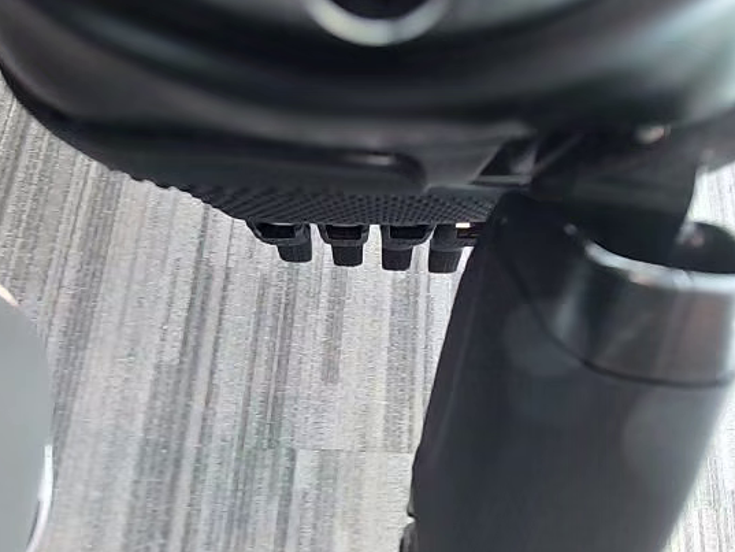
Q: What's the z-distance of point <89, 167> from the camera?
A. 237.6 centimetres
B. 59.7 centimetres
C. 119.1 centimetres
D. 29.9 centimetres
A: B
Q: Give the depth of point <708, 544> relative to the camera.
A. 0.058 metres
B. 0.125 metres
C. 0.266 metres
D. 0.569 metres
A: D
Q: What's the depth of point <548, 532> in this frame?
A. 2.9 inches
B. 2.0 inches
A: B
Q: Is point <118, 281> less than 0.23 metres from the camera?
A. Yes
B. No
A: B
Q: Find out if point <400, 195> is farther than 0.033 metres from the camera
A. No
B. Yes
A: B
